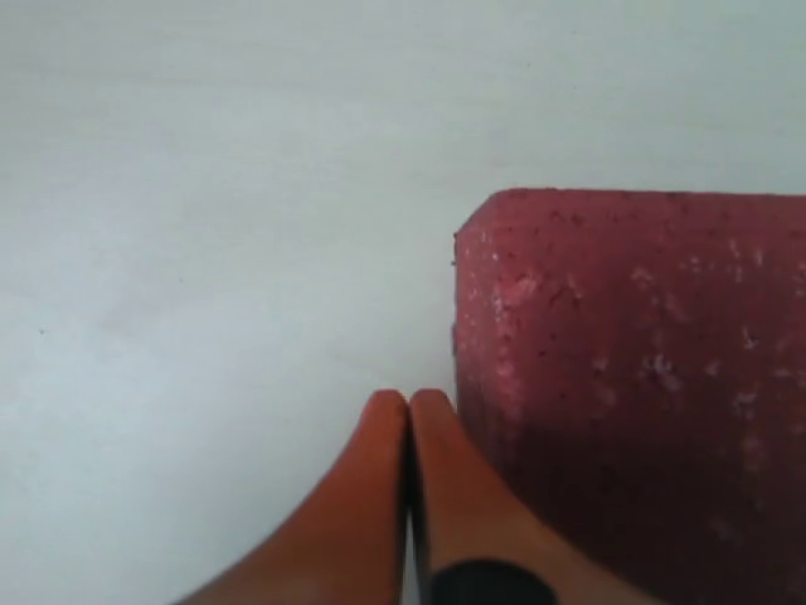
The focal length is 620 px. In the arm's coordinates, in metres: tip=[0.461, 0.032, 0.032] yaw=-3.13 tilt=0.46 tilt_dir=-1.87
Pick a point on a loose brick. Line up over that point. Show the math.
Loose brick: at (630, 380)
Going straight down, the gripper lands at: (379, 406)
Error right in the picture ≈ 0.033 m
Error up in the picture ≈ 0.013 m
Picture right, in the arm's axes = (cos(yaw), sin(yaw)) = (cos(-3.13), sin(-3.13)) = (-1.000, -0.012)
Picture up, in the arm's axes = (-sin(yaw), cos(yaw)) = (0.012, -1.000)
Move = error right * picture right + error up * picture up = 0.033 * (-1.000, -0.012) + 0.013 * (0.012, -1.000) = (-0.033, -0.013) m
New position = tip + move = (0.461, 0.032) + (-0.033, -0.013) = (0.428, 0.019) m
Length of the move = sqrt((-0.033)^2 + (-0.013)^2) = 0.035 m
Lined up before the move (within 0.02 m)? 0.035 >= 0.02, so no
